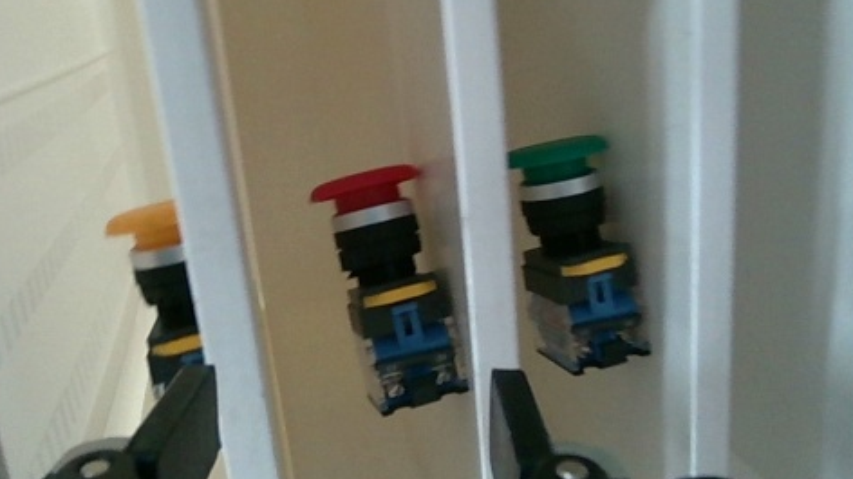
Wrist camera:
What's the distance from my viewpoint to the green-capped button located at (559, 159)? Answer: about 24.3 centimetres
By how much should the gripper move forward to bring its tips level with the red-capped button located at (365, 188)? Answer: about 7.5 centimetres
Checking alignment with the green-capped button located at (559, 159): does the arm go left or right? Answer: right
left/right + up/down from the gripper axis to the red-capped button located at (365, 188) Answer: right 0.1 centimetres and up 4.6 centimetres
In the image seen by the wrist camera, must the arm shift upward or downward to aim at the green-capped button located at (559, 159)? Answer: up
